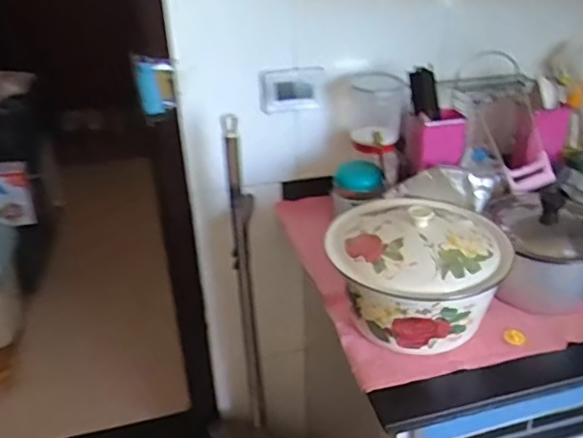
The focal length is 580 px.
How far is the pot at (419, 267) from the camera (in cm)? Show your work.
Endpoints: (326, 254), (515, 254)
True span ≈ 27.2 cm
Span in the image = 515 − 326 = 189 px
Depth = focal length × true span ÷ span in the image = 580 × 27.2 ÷ 189 = 83.5 cm
